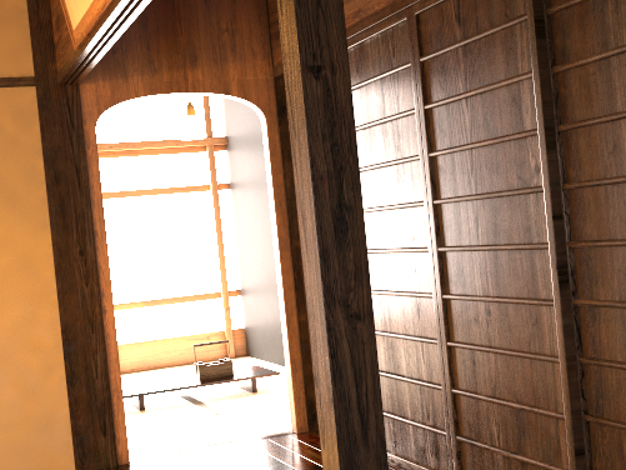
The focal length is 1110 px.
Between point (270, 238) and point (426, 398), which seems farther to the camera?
point (270, 238)

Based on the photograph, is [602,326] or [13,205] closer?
[602,326]

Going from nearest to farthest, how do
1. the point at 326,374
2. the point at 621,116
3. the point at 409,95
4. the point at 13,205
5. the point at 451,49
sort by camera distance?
the point at 326,374 < the point at 621,116 < the point at 451,49 < the point at 409,95 < the point at 13,205

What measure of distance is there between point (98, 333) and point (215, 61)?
1589mm

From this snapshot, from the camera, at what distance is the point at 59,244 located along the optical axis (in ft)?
19.3

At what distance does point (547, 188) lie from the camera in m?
3.58

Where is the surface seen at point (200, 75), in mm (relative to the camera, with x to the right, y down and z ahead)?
(-604, -867, 6148)

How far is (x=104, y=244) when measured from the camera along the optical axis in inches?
235

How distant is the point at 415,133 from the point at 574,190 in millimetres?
1158

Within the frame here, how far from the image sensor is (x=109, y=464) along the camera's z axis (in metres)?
5.93

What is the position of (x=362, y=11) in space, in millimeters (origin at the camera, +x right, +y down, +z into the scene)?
(225, -995, 4955)

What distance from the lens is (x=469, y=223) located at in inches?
165

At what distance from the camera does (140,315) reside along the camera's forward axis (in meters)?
14.4

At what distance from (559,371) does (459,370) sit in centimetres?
79

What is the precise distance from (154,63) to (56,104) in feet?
1.82

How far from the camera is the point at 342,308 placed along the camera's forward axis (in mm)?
2236

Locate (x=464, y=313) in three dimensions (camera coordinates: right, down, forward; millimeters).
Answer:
(593, 307, 4312)

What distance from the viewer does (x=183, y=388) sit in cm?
793

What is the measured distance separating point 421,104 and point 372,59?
583 mm

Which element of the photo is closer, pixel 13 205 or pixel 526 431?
pixel 526 431

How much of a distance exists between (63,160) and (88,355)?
40.0 inches

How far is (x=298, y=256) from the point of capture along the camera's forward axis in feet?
20.6

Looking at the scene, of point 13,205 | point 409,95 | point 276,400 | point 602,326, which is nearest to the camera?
point 602,326
